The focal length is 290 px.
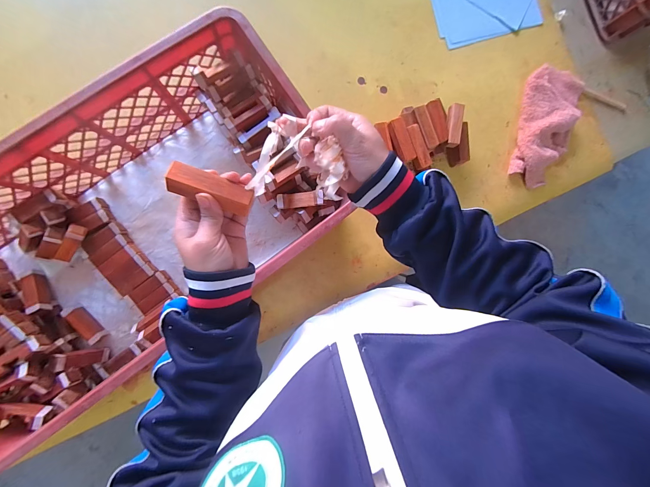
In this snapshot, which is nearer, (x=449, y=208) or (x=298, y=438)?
(x=298, y=438)

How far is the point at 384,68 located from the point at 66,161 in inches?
22.96

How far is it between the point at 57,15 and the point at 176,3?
20.5cm

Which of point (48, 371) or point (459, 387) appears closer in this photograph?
point (459, 387)

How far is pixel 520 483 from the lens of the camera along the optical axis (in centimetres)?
13.9

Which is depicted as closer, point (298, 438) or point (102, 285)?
point (298, 438)

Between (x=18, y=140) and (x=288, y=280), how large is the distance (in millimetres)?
426

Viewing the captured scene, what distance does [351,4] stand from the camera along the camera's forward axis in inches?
22.79

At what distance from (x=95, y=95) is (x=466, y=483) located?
0.53 meters

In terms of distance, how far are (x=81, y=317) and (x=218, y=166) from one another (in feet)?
1.16

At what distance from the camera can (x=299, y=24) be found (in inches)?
22.59

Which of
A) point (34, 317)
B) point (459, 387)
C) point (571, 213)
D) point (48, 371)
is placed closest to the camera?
point (459, 387)

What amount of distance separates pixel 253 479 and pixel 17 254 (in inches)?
23.47

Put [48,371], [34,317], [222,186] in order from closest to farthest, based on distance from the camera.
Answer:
[222,186], [48,371], [34,317]

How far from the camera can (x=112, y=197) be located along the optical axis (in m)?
0.51

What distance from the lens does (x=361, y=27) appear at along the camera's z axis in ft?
1.91

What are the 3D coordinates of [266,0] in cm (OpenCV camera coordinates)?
(-11.6, -48.5, 56.8)

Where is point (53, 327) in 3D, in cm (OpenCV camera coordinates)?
(-47.8, 14.8, 50.1)

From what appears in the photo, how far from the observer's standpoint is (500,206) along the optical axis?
0.62 metres

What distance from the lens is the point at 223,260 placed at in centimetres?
27.2

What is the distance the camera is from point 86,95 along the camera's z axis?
1.172 ft

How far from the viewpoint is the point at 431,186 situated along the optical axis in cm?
28.5

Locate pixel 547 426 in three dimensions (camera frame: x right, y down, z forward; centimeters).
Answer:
(11.9, 9.8, 15.3)
